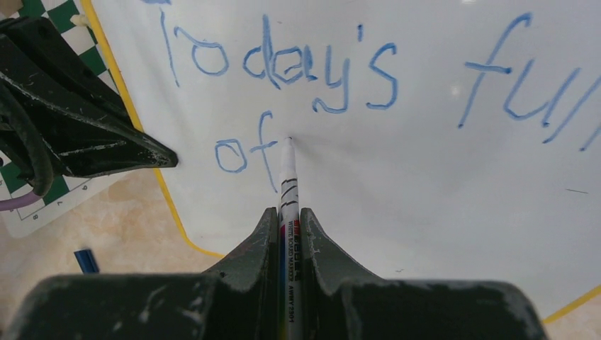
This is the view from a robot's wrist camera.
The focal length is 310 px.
From the viewpoint of this photo, the spot at pixel (43,205) is 37.3 centimeters away.
From the viewpoint of this photo, the spot at pixel (553,234) is 19.4 centimeters away.
From the viewpoint of this photo, the spot at pixel (289,159) is 17.1 centimeters away.
From the viewpoint of this photo, the spot at pixel (393,79) is 15.1 centimeters away.
From the viewpoint of this photo, the spot at pixel (159,314) is 3.1 centimeters away.
From the viewpoint of this photo, the spot at pixel (207,258) is 34.6 centimeters away.
The spot at pixel (548,59) appears at a camera distance of 12.8 centimeters.
The spot at pixel (553,234) lies at a distance from the spot at pixel (289,159) of about 17.6 centimeters.
